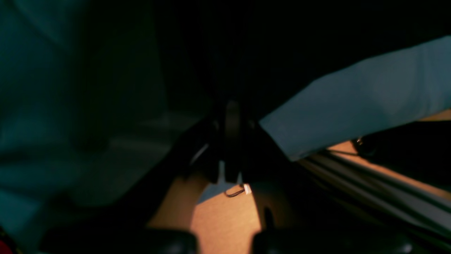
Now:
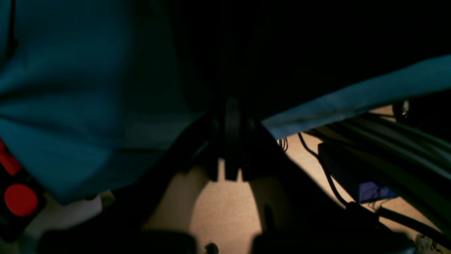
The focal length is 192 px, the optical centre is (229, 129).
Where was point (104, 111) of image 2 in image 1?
[67, 171]
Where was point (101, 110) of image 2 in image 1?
[64, 171]
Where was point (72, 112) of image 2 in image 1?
[34, 174]
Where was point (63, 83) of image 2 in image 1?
[26, 148]
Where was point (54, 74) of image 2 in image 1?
[18, 140]
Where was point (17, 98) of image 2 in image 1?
out of view
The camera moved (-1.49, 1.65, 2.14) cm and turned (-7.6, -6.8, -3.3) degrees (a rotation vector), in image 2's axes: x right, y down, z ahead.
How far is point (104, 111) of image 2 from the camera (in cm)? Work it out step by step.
Match in image 1: (67, 171)
Lens distortion: small
Without the rotation = (67, 171) rotated by (7.6, 6.8, 3.3) degrees = (104, 135)
Disparity in y = 135 - 111 = 24 px
Pixels from centre = 135 - 129 = 6 px
Depth = (focal length * move down - pixels from centre * move ahead) / disparity = (192 * 1.65 - 6 * 2.14) / 24 = (316.8 - 12.84) / 24 = 303.96 / 24 = 12.7 cm
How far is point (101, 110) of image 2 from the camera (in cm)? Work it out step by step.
Match in image 1: (64, 171)
Lens distortion: small
Without the rotation = (64, 171) rotated by (7.6, 6.8, 3.3) degrees = (101, 135)
Disparity in y = 135 - 110 = 25 px
Pixels from centre = 135 - 129 = 6 px
Depth = (focal length * move down - pixels from centre * move ahead) / disparity = (192 * 1.65 - 6 * 2.14) / 25 = (316.8 - 12.84) / 25 = 303.96 / 25 = 12.2 cm
